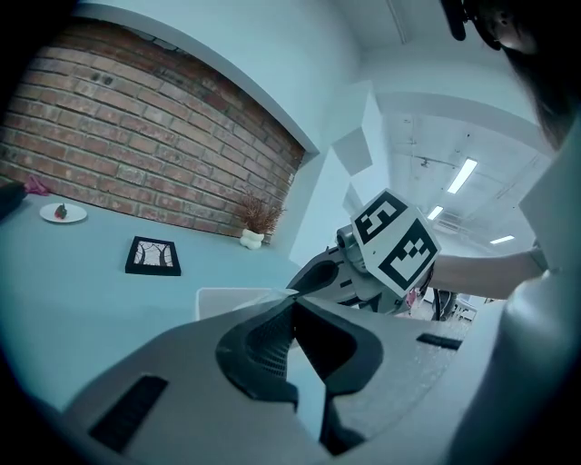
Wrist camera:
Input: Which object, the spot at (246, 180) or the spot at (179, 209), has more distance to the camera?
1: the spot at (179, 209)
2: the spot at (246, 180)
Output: 2
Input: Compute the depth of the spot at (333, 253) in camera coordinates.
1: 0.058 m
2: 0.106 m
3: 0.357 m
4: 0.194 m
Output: 4
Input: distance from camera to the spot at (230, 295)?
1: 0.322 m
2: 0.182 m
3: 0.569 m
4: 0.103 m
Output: 2
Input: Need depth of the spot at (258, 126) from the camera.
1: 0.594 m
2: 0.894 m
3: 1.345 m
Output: 1
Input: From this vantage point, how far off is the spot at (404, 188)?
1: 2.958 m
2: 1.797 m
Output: 1
